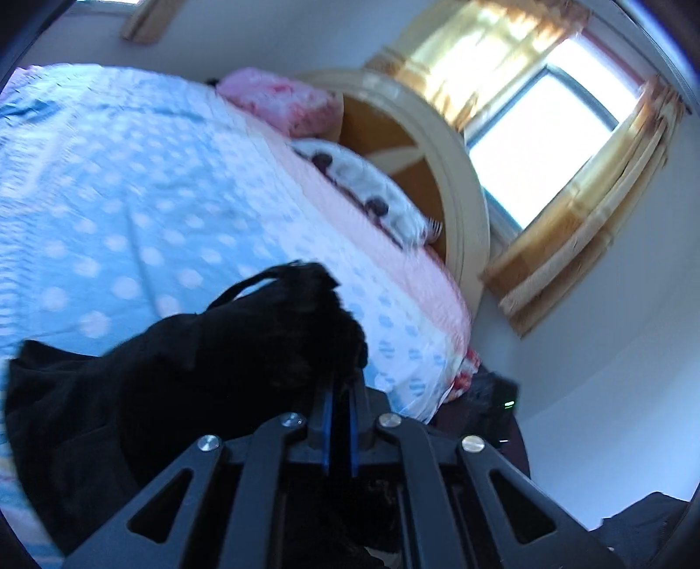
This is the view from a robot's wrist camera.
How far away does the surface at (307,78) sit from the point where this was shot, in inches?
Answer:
48.6in
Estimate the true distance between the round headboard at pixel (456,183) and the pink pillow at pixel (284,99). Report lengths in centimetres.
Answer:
82.5cm
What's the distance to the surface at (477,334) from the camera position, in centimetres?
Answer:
104.8cm
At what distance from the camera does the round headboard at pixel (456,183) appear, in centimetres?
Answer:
97.8cm
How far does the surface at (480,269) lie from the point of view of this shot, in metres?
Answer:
0.986m
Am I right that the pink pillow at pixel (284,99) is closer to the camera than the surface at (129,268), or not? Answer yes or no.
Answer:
no
